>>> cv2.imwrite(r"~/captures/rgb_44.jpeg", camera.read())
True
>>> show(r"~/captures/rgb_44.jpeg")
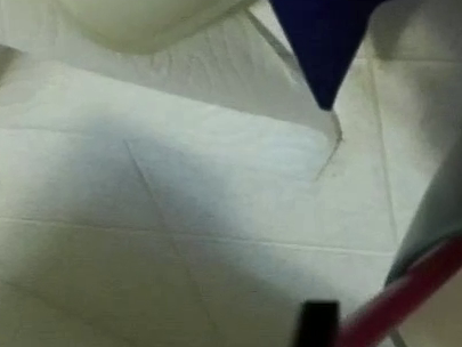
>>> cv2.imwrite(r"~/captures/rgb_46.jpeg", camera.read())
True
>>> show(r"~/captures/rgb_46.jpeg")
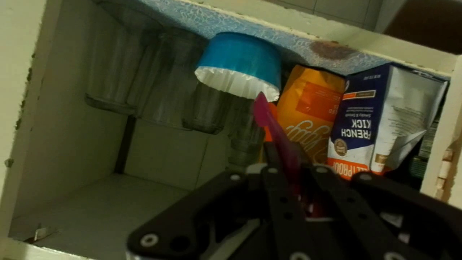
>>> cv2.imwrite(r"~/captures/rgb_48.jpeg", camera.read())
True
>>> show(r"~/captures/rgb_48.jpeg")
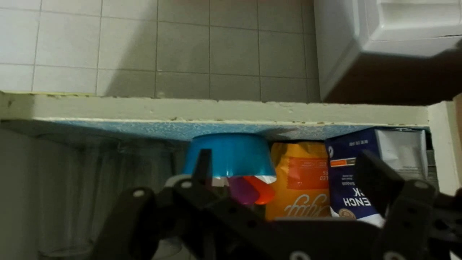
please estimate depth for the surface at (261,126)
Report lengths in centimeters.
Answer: ~26.2 cm
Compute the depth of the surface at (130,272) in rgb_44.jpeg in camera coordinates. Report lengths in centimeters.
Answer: ~43.6 cm
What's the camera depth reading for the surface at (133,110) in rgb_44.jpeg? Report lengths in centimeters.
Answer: ~34.2 cm
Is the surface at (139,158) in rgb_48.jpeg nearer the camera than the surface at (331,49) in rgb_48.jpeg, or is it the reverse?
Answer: the surface at (139,158) in rgb_48.jpeg
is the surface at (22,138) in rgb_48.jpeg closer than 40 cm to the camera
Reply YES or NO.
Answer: YES
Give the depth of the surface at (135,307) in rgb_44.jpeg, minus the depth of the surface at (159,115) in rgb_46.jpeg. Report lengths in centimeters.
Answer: 7.2 cm
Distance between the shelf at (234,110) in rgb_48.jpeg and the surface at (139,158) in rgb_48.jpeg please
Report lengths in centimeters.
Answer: ~15.2 cm
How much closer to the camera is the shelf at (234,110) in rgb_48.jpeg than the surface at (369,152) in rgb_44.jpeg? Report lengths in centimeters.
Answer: 7.3 cm
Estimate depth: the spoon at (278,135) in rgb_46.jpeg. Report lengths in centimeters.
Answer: ~16.4 cm
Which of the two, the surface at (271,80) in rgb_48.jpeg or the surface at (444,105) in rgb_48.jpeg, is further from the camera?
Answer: the surface at (271,80) in rgb_48.jpeg
